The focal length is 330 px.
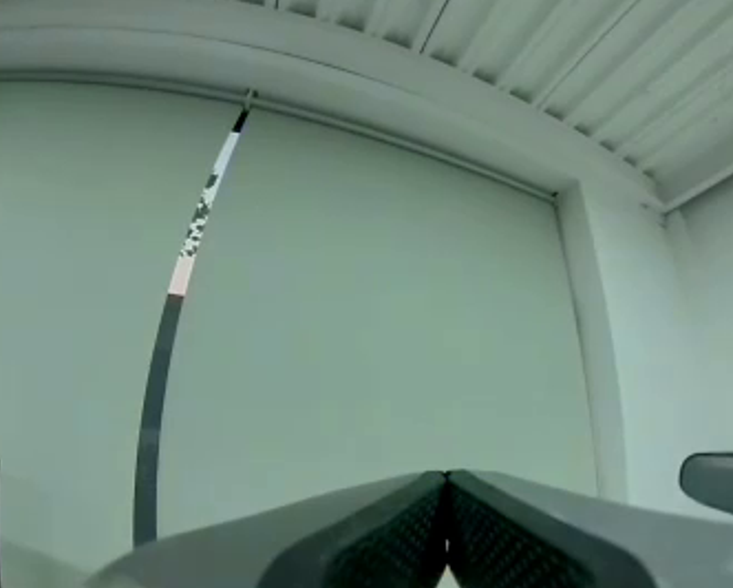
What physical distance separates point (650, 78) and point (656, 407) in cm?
169.6

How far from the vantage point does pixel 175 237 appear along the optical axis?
1135mm

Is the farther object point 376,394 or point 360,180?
point 360,180

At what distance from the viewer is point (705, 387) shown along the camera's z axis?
4.111ft

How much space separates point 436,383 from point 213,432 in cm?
75.7

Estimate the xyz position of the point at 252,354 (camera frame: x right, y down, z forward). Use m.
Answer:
(-0.372, 0.194, 1.075)

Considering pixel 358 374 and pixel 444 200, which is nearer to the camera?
pixel 358 374

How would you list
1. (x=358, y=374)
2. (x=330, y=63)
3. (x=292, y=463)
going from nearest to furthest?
(x=292, y=463)
(x=358, y=374)
(x=330, y=63)

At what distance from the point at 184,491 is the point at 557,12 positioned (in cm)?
228.4

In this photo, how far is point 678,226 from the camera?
1.624 metres

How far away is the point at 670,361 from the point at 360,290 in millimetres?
1588

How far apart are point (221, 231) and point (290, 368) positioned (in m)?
0.552

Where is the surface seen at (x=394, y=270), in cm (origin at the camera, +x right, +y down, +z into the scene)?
(10.4, -9.0, 127.6)

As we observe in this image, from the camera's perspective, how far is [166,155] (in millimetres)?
1227

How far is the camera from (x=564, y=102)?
143.6 centimetres

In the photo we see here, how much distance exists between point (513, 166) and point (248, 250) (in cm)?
132.9

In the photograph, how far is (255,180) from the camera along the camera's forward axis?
1.285m

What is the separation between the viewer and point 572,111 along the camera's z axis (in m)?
1.465

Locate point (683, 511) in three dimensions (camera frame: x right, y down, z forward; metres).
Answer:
(1.429, 1.048, 0.939)

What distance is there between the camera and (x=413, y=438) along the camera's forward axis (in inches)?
42.12

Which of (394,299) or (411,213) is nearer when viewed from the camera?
(394,299)

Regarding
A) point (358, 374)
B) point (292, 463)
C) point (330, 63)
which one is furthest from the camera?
point (330, 63)

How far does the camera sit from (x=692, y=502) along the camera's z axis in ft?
3.163
